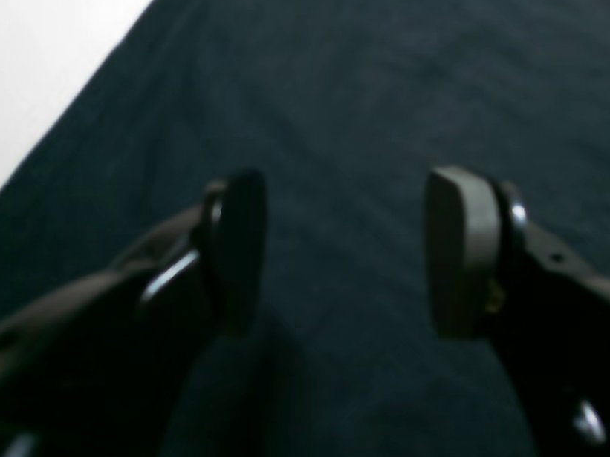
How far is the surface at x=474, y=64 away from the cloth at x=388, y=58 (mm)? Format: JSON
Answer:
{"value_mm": 61}
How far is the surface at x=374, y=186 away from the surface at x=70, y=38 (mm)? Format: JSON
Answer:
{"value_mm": 149}
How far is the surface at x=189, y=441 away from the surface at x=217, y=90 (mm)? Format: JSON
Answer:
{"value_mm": 151}
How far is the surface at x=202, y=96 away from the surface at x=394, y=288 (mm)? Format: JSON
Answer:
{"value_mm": 130}
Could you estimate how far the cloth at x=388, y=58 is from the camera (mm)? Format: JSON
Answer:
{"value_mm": 222}
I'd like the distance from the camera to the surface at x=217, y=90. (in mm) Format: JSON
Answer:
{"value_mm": 194}
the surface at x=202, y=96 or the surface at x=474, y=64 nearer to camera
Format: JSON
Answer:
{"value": "surface at x=202, y=96"}
